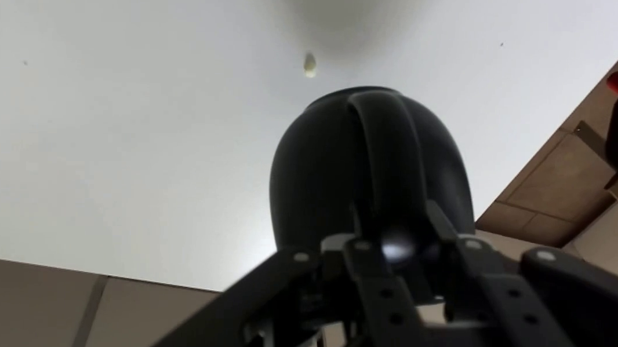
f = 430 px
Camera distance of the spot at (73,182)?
approx. 31.4cm
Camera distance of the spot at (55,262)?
approx. 36.5cm
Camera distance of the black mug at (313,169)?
approx. 16.9cm
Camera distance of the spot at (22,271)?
approx. 66.6cm
